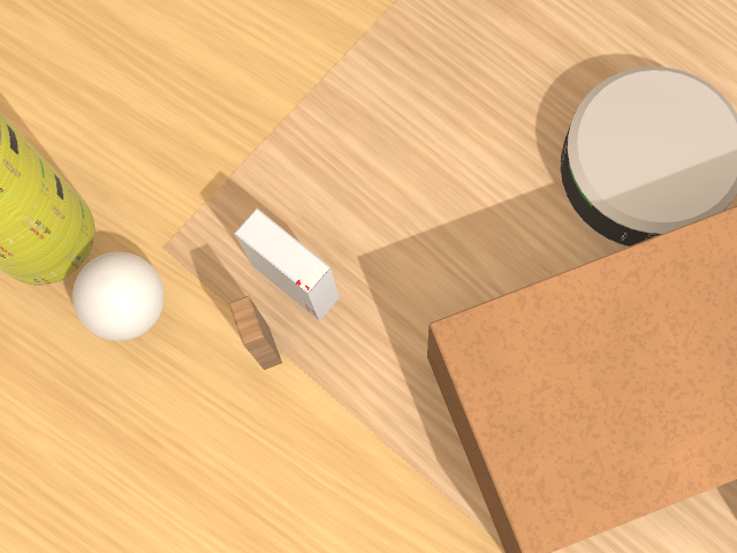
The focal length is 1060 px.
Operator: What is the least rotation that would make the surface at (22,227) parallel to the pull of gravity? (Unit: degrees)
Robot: 0 degrees
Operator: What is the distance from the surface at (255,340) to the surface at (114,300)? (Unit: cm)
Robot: 7.8 centimeters
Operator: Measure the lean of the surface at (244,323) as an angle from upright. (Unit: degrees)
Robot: 89 degrees
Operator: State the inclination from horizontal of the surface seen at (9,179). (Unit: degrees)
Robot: 90 degrees
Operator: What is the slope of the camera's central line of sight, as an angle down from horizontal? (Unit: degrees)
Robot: 75 degrees
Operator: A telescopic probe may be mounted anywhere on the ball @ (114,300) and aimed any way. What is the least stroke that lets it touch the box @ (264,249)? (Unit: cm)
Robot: 4.3 centimeters
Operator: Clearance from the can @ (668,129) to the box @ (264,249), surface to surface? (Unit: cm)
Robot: 12.4 centimeters
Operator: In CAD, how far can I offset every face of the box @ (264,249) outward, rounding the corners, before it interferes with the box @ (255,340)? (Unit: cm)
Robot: 1.8 centimeters
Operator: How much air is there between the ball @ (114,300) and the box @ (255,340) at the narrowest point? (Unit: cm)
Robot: 4.2 centimeters
